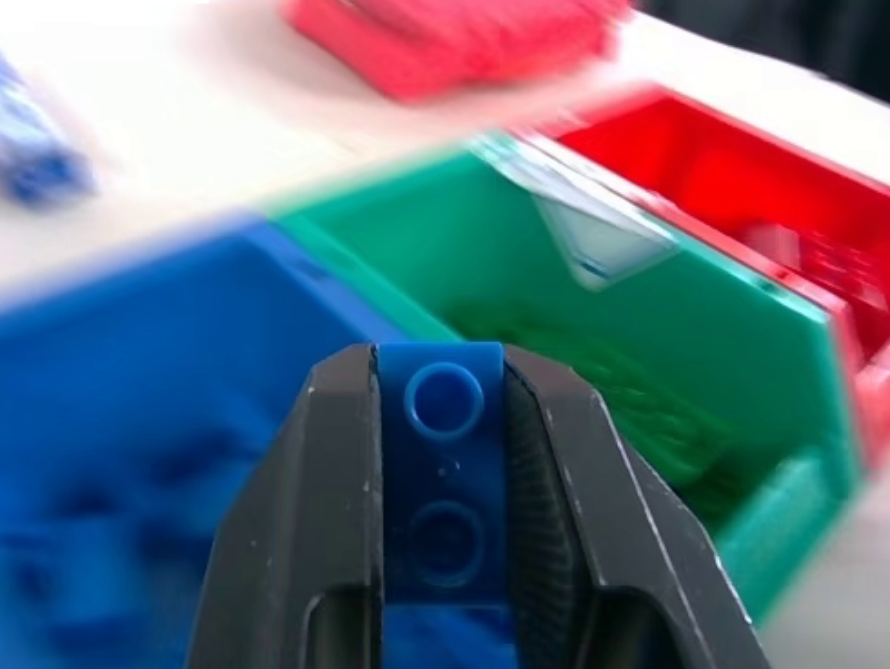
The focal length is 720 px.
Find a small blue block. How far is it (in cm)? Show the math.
Location: (442, 391)
Edge pixels: (439, 343), (442, 601)
Span in the image = √((442 - 439)² + (601 - 343)²) = 258 px
True span ≈ 3.0 cm
Distance from the camera = focal length · true span / span in the image = 720 · 3.0 / 258 = 8.4 cm
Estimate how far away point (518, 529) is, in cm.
7.6
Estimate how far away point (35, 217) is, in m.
0.35
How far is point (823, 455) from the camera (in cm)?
22.7
